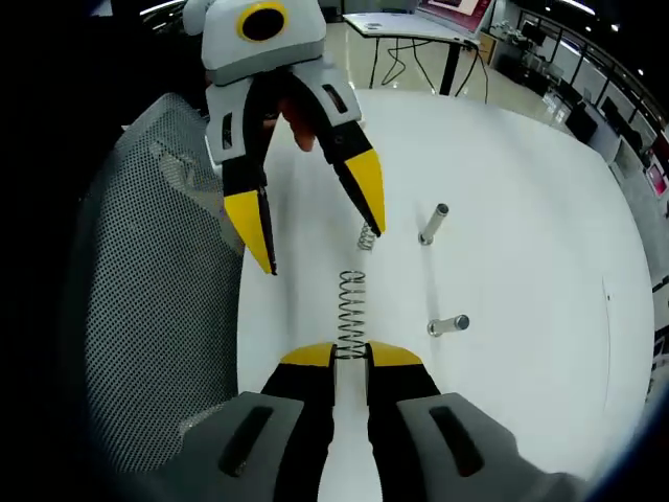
closer to viewer the surface at <363, 146> vs the surface at <172, 341>: surface at <363, 146>
viewer distance to the surface at <178, 369> (meters): 0.143
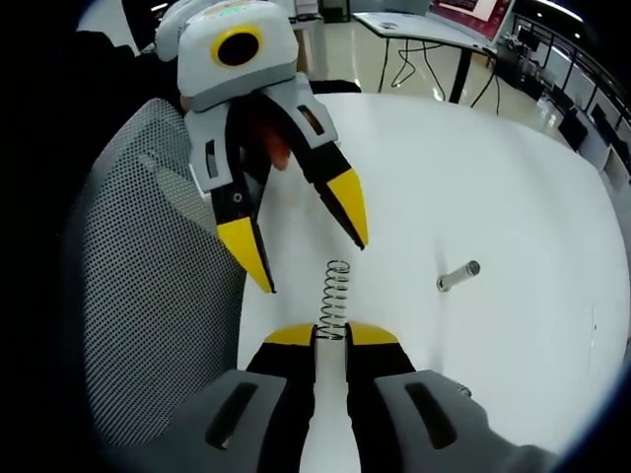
closer to viewer the surface at <394, 181> vs the surface at <296, 59>: surface at <296, 59>
viewer distance to the surface at <455, 244> (meters): 0.190
